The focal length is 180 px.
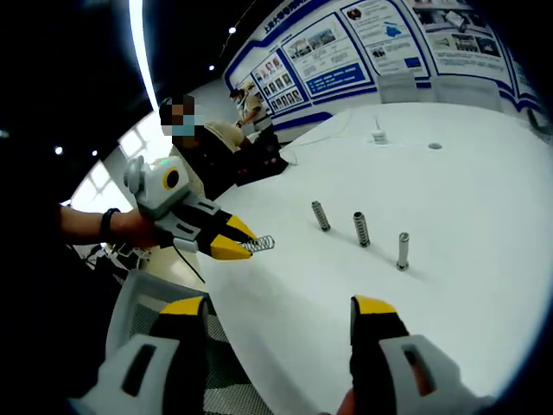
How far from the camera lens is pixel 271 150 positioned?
610mm

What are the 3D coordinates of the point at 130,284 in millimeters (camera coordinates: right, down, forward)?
(-244, 116, 209)

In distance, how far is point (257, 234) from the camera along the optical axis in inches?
15.47

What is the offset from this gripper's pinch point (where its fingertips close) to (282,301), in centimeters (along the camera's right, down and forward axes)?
(0.1, 6.0, 11.0)

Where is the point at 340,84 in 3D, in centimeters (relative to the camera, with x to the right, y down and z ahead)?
(81.1, -174.4, 188.1)

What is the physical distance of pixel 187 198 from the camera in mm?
235

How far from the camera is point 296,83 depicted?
2379mm

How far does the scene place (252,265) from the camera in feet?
1.06

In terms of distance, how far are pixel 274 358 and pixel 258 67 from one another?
3863mm

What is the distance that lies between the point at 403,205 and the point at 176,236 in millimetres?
337

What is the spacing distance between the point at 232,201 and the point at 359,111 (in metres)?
0.86

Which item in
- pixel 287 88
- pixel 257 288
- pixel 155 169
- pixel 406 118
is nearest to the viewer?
pixel 155 169

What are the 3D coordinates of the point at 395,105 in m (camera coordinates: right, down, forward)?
(0.611, -0.573, 0.687)

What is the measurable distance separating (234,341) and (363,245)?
23.3cm

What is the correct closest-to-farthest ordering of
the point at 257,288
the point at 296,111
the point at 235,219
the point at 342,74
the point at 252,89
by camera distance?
the point at 235,219, the point at 257,288, the point at 342,74, the point at 296,111, the point at 252,89

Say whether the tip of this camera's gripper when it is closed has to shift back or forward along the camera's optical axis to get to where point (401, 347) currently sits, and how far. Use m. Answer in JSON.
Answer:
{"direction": "back", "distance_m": 0.080}

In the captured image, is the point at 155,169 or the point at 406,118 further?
the point at 406,118

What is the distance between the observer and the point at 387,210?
10.43 inches

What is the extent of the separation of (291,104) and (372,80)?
5.411 feet

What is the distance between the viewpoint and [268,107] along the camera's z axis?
3375mm

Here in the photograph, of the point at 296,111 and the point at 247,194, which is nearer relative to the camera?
the point at 247,194

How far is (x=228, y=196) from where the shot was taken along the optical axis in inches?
27.00

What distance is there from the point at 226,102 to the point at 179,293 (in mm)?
5019

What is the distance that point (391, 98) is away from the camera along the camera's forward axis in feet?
4.23

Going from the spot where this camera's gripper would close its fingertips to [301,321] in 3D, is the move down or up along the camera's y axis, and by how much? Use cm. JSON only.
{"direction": "down", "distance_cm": 7.1}

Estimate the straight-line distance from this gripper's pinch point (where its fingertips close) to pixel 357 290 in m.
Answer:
0.12

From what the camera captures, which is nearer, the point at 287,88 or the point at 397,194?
the point at 397,194
